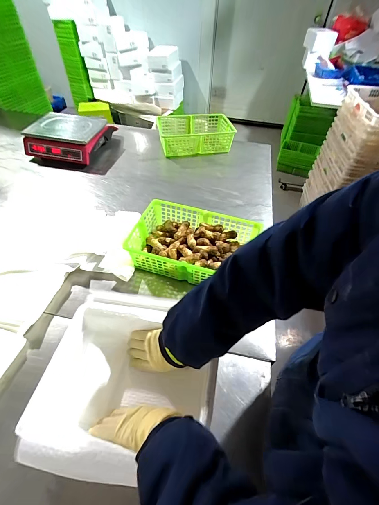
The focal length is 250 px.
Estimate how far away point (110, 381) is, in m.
0.411
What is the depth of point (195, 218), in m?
0.678
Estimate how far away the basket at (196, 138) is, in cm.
120.4
